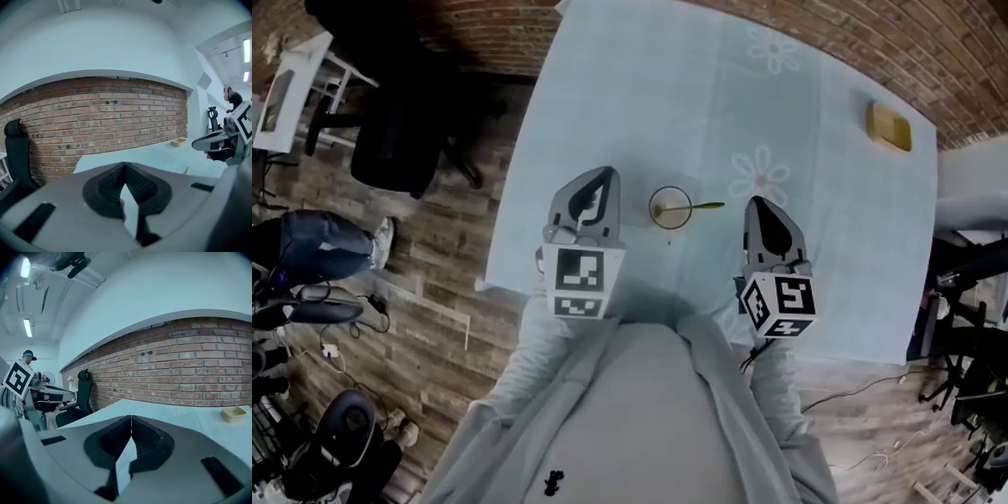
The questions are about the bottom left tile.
Depth estimate for the brick wall near <198, 370>, please. (Unit: inches) Tell me briefly.
The camera is 15.1 in from the brick wall near <198, 370>.
Between the spot at pixel <138, 394> and the spot at pixel <95, 366>, what's closest to the camera? Tell me briefly.
The spot at pixel <138, 394> is closest.
Give me the direct distance from the spot at pixel <72, 374> to the brick wall near <198, 370>. (Unit: inches) Tell me briefly.
They're about 98.5 in apart.
Compare the spot at pixel <72, 374> with the spot at pixel <147, 394>: which one is closer to the camera? Tell me briefly.
The spot at pixel <147, 394>, it seems.
